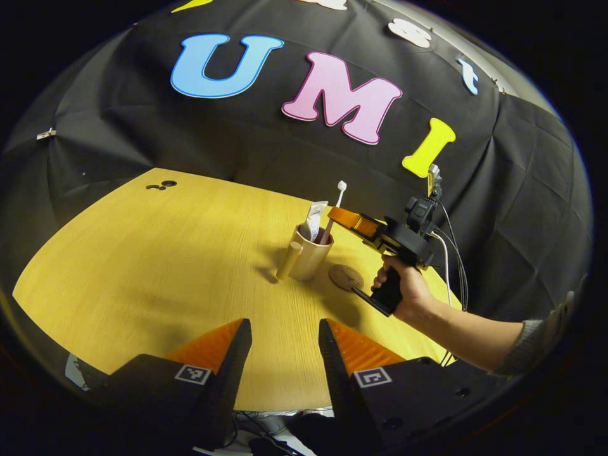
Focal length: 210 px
The camera depth at the spot at <296, 82> is 465mm.
The distance between the camera and the spot at <119, 196> comes out to 381mm.
In camera coordinates, the spot at <271, 264> has a depth of 395mm.
